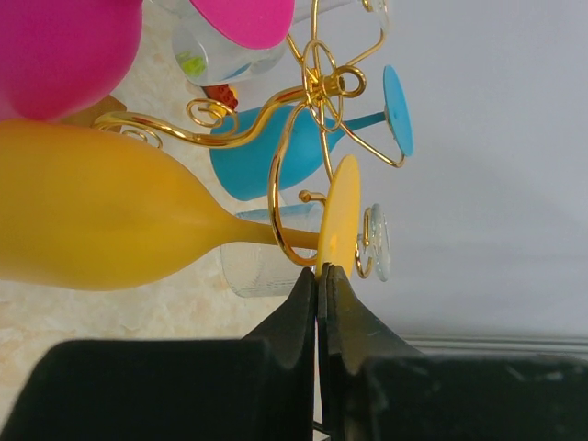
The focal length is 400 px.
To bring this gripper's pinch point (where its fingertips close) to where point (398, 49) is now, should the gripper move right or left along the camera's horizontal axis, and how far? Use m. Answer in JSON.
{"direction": "right", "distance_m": 0.137}

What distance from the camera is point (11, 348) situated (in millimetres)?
376

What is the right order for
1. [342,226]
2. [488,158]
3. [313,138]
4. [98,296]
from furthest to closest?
1. [488,158]
2. [98,296]
3. [313,138]
4. [342,226]

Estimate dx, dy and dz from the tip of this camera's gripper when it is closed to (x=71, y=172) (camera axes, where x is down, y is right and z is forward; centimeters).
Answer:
(-3.9, -10.1, 1.7)

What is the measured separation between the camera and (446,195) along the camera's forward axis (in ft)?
2.332

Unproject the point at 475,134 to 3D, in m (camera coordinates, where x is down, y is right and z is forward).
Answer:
(-0.136, 0.289, 0.608)

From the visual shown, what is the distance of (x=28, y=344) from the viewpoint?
388 millimetres

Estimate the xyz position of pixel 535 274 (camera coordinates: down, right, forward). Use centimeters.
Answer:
(11.1, 49.9, 78.1)

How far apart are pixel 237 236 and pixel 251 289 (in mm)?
136

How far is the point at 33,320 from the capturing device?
1.293ft

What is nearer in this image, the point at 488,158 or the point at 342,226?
the point at 342,226

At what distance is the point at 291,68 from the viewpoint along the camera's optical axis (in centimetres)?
62.2

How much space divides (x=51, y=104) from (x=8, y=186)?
49 millimetres

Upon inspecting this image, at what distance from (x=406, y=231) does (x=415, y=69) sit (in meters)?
0.346

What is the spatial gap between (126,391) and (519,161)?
70.7 centimetres

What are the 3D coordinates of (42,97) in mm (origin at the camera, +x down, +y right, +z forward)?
(-56, -114, 188)

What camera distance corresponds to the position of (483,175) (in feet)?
2.154

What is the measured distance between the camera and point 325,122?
25.4 cm

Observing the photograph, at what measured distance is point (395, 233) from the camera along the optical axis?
0.819 m

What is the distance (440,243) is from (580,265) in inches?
10.63

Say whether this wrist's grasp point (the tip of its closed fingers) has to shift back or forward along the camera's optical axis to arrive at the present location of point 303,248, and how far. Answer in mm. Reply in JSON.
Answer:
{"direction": "forward", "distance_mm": 19}

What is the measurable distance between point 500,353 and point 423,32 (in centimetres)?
79.8

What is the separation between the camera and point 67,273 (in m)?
0.176

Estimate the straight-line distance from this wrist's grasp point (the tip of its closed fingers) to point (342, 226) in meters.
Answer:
0.026

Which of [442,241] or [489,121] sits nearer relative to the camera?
[489,121]

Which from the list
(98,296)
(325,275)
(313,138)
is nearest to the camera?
(325,275)

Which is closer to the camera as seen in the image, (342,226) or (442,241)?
(342,226)
